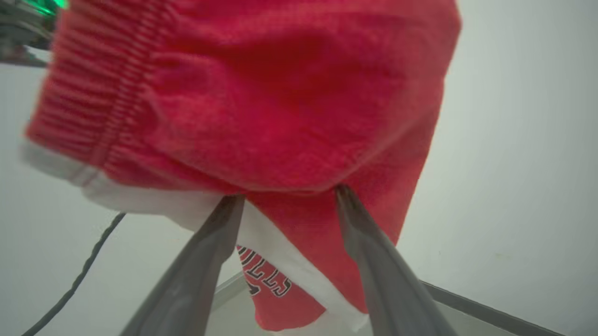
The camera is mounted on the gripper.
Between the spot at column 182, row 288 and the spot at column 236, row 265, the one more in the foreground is the spot at column 182, row 288.
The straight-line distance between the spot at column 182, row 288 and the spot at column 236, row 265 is 75 centimetres.
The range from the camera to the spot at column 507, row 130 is 43 centimetres.
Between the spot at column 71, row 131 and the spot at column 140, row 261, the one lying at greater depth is the spot at column 140, row 261.
